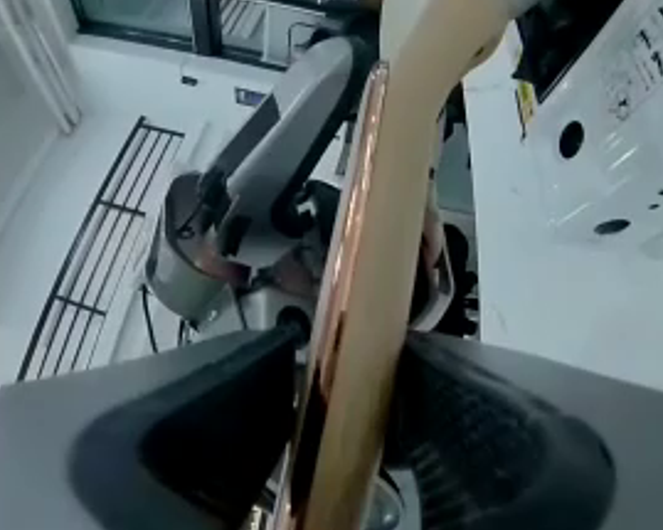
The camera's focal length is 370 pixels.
Which is nearer in depth, the point at (117, 13) or the point at (151, 114)?
[A] the point at (151, 114) [B] the point at (117, 13)
[B] the point at (117, 13)
Is the point at (57, 168) set back farther from the camera than the point at (146, 8)?
[A] No [B] Yes
[B] Yes
How far from the camera would you say the point at (634, 331) is?
[A] 0.38 meters [B] 0.21 meters
[B] 0.21 meters
Range to the point at (654, 250)?
[A] 0.19 meters [B] 0.13 meters
[A] 0.19 meters
Estimate how far from the lens the point at (122, 124) is.
[A] 2.35 meters [B] 4.57 meters
[B] 4.57 meters
What is the distance between the point at (122, 124) and the point at (146, 8), measured point to point?
[A] 1.77 meters [B] 3.52 meters [C] 4.97 meters [D] 2.50 meters
[A] 1.77 meters
What is the direct line distance between the point at (117, 13) and the point at (654, 250)?
[A] 5.13 meters [B] 3.52 meters
[A] 5.13 meters
